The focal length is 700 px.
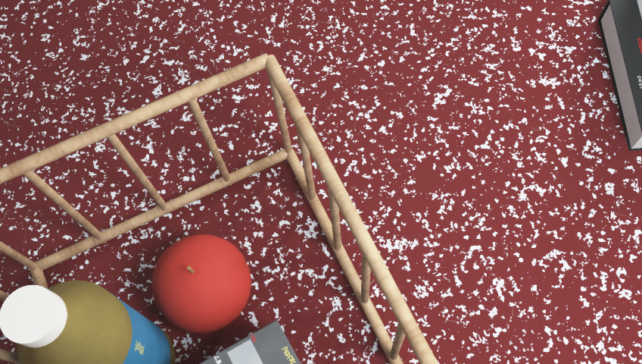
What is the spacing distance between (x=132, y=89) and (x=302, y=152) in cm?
21.8

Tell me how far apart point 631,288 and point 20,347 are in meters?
0.425

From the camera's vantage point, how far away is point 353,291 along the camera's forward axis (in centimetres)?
53.4

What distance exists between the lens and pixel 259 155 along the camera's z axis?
0.587m

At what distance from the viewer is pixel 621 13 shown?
0.586 meters

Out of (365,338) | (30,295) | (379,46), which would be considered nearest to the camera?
(30,295)

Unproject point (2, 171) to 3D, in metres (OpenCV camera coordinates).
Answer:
(-0.191, -0.006, 0.422)

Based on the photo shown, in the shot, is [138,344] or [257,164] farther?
[257,164]

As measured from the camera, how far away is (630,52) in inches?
22.50

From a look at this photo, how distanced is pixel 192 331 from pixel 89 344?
0.392ft

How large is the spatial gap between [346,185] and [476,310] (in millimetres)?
142

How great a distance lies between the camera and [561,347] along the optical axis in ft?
1.696

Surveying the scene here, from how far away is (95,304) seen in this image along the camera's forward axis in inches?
15.72

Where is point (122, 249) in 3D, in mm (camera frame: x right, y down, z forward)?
(-159, 54, 562)

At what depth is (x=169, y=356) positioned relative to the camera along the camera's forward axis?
510 mm

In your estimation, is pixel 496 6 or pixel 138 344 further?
pixel 496 6

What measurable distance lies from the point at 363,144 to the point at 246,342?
204 mm

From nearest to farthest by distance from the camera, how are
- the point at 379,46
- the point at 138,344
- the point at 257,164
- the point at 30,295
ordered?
the point at 30,295, the point at 138,344, the point at 257,164, the point at 379,46

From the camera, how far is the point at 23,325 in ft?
1.170

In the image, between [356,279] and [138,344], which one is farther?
[356,279]

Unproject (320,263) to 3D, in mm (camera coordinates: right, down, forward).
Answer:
(0, 64, 550)

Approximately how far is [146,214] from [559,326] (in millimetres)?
329

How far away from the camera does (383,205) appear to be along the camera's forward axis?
1.853 ft
